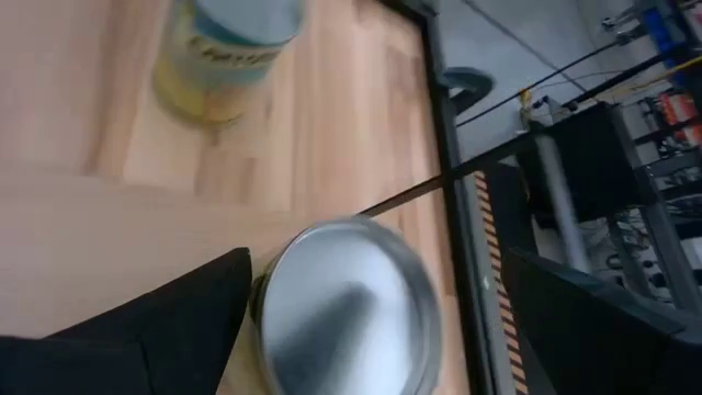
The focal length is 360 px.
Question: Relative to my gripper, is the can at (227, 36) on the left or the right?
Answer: left

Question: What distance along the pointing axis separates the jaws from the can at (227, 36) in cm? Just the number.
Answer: 10.2

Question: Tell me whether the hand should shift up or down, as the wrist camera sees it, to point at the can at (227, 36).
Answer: up

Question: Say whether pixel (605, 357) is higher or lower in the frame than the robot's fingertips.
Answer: lower

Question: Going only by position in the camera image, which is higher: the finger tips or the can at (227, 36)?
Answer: the can at (227, 36)

